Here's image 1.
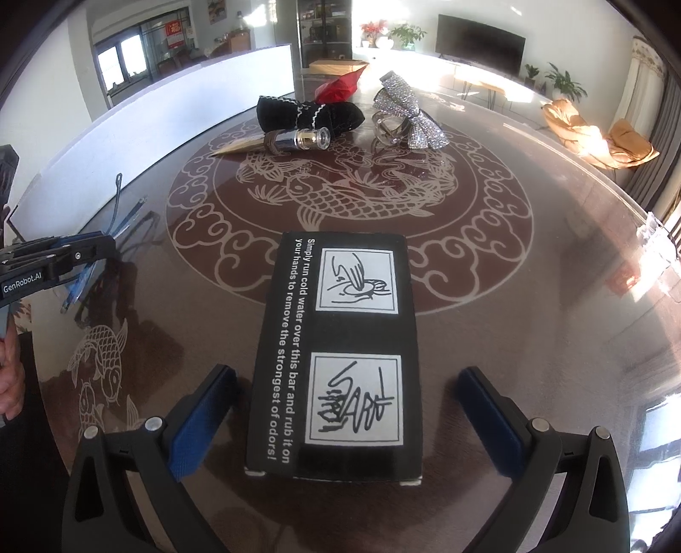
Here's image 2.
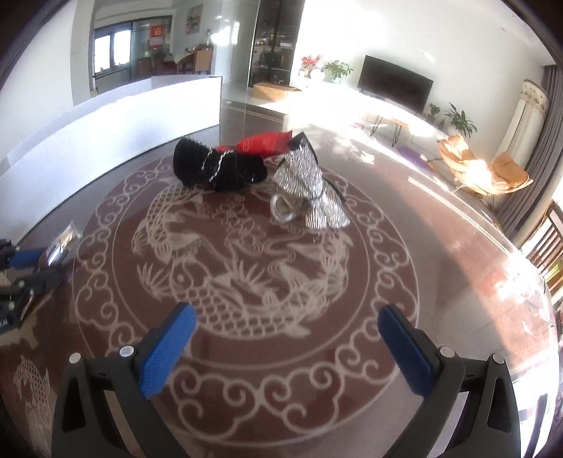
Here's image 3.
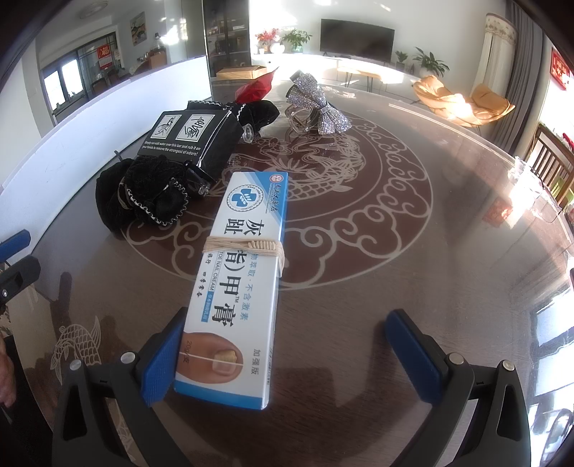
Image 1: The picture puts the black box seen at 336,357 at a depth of 8.5 cm.
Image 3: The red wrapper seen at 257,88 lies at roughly 18.9 cm from the camera.
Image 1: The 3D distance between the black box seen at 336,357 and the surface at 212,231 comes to 14.2 cm.
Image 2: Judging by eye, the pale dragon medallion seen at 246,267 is 16.6 cm from the camera.
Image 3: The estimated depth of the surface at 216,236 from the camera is 11.7 cm.
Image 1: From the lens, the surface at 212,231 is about 17.0 cm away.
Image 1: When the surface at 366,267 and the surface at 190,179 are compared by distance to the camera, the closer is the surface at 366,267.
